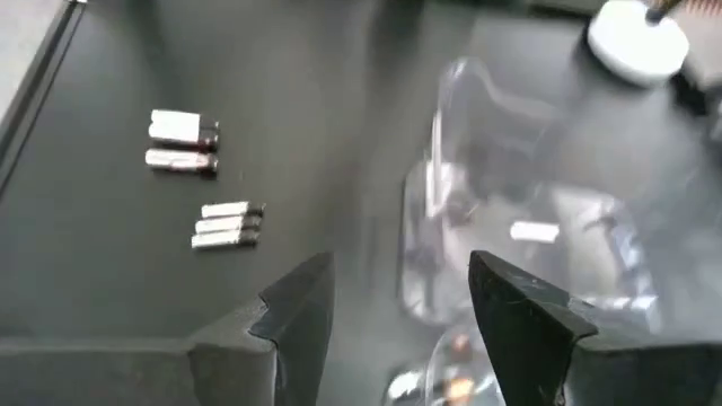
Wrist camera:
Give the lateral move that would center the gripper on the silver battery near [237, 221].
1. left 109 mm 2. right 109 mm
1. left 109 mm
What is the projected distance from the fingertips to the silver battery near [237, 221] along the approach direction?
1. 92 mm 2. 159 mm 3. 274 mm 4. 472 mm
2. 159 mm
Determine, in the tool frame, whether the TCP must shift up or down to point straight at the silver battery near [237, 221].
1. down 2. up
1. down
